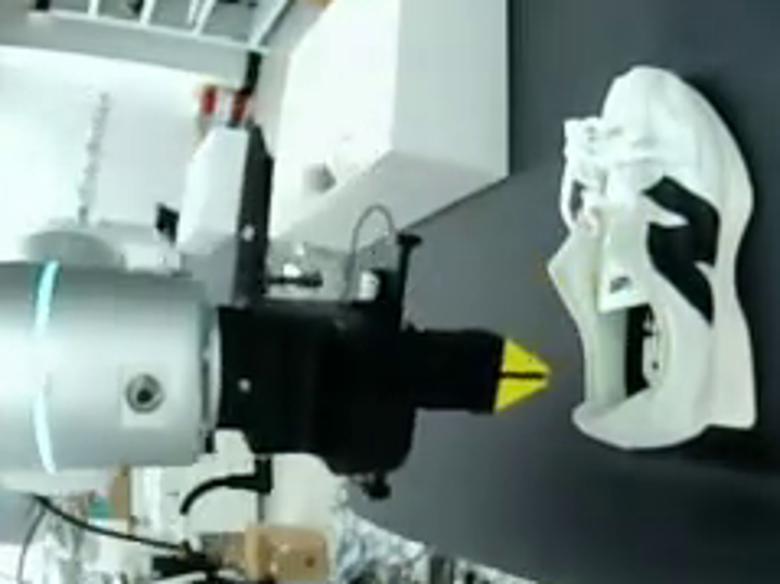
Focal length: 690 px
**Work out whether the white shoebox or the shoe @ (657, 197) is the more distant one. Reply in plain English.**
That's the white shoebox.

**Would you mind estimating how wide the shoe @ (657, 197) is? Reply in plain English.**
Something like 4.9 inches.

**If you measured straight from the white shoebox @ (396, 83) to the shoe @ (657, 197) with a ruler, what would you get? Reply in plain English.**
Roughly 13.2 inches.

